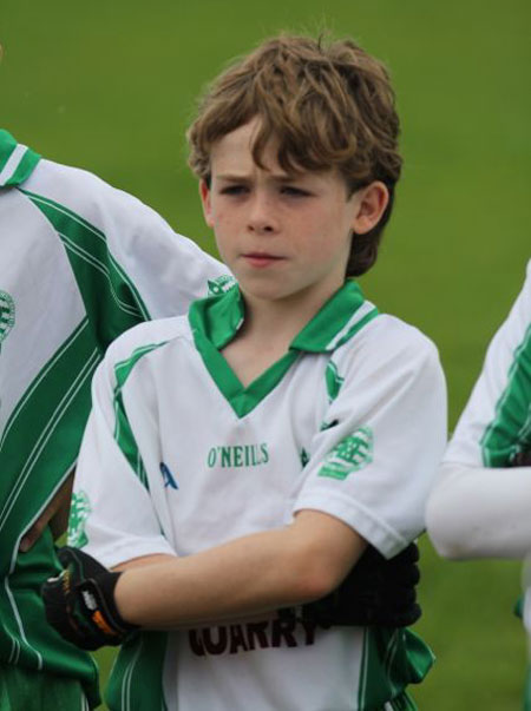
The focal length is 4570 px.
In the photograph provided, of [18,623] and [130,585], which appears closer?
[130,585]

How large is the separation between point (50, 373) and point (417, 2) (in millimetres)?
31967

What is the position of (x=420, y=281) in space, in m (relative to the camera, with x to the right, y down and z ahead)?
(0.92, -0.44, 27.02)

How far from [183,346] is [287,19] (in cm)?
2862

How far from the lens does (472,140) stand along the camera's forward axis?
34.4 m

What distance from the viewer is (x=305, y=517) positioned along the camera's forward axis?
24.3 feet

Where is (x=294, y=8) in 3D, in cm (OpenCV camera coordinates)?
(24, -287, 3791)

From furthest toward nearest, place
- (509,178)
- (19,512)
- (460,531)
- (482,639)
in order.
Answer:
(509,178) → (482,639) → (19,512) → (460,531)

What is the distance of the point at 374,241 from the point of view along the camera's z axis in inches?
321

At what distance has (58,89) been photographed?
36719mm

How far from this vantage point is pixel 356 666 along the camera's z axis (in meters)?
7.69

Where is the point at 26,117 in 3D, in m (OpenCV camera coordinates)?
(-1.85, -1.84, 35.34)

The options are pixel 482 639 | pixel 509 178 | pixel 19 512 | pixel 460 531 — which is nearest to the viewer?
pixel 460 531

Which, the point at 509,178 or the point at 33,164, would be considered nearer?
the point at 33,164

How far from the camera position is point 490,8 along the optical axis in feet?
130

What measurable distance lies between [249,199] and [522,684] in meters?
6.36

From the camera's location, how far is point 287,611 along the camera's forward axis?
7641 millimetres

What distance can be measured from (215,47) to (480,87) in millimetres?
2976

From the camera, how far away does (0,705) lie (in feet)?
29.8

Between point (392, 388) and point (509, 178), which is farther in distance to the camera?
point (509, 178)

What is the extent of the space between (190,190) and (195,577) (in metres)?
24.0

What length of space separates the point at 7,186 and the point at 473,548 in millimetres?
2168

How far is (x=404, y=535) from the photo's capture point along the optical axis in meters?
7.49
